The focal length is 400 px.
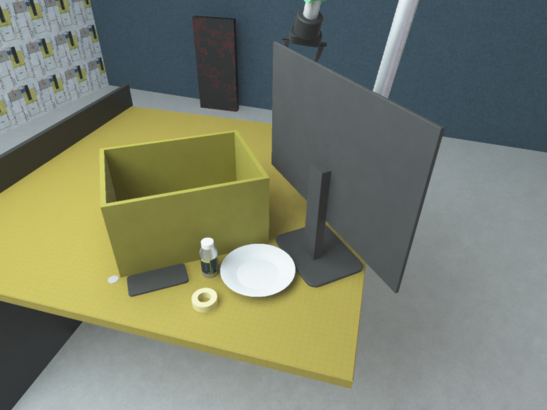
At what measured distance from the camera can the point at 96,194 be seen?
1.33 metres

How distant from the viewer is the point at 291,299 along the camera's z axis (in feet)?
3.17

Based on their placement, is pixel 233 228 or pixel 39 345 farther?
pixel 39 345

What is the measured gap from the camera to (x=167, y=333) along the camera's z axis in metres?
0.88

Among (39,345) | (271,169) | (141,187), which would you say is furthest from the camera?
(39,345)

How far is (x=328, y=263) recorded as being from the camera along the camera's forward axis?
1.06m

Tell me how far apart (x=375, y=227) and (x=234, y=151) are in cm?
59.4

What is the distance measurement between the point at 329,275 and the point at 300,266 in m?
0.08

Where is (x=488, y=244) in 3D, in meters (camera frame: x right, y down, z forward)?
(1.268, 0.236, 2.357)

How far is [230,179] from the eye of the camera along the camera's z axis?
4.307ft

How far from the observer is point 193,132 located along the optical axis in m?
1.73

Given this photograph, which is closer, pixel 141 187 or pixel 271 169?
pixel 141 187

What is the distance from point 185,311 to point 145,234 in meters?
0.21

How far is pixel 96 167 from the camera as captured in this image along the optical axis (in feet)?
4.82

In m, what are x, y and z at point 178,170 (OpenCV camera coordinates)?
(-0.292, -0.106, 1.231)

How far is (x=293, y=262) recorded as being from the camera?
3.482 feet

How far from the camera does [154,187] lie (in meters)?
1.23

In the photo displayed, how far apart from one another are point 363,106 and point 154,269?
2.169 feet

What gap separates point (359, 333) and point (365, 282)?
32.8 centimetres

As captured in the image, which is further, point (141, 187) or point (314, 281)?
point (141, 187)

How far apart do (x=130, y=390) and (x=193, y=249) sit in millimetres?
901

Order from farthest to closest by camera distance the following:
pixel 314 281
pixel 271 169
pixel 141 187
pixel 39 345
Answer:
1. pixel 39 345
2. pixel 271 169
3. pixel 141 187
4. pixel 314 281

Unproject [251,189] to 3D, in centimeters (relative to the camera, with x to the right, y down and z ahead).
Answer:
(-5.4, -3.9, 100.8)
